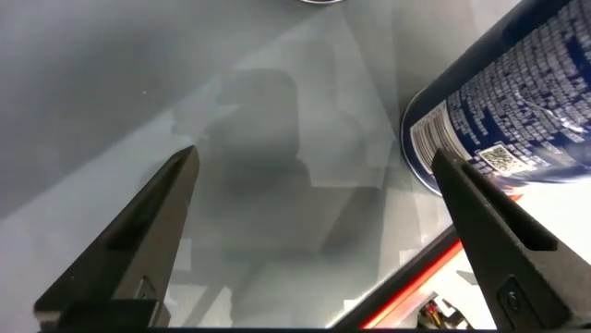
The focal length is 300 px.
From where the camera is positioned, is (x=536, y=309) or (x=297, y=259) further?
(x=297, y=259)

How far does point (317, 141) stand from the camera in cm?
16.3

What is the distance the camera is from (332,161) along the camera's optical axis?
0.161 metres

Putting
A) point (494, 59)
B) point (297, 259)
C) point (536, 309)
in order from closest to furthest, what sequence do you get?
point (536, 309), point (494, 59), point (297, 259)

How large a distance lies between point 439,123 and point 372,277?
0.079m

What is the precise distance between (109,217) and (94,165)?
1.17 inches

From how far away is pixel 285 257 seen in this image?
0.151m

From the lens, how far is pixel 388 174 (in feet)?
0.525

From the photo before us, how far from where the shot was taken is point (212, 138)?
163mm

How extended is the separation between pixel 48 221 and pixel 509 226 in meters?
0.201

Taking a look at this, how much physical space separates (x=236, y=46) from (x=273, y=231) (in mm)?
107

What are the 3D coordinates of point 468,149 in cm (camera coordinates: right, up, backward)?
(6.9, 0.9, -12.1)

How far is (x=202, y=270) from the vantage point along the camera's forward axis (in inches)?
5.88

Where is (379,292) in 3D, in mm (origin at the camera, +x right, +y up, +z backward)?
(41, -59, -148)

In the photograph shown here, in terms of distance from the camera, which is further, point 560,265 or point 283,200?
point 283,200

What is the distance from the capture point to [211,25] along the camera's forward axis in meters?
0.176

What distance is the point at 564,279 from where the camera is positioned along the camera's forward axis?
7.0 centimetres

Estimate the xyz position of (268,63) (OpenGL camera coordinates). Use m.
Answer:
(-0.015, 0.062, -0.172)

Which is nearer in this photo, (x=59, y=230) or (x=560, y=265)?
(x=560, y=265)

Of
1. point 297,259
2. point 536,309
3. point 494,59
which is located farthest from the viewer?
point 297,259

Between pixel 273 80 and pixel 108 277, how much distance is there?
0.422ft

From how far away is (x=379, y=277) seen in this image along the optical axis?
0.491 feet

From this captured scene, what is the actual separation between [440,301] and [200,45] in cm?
99.3
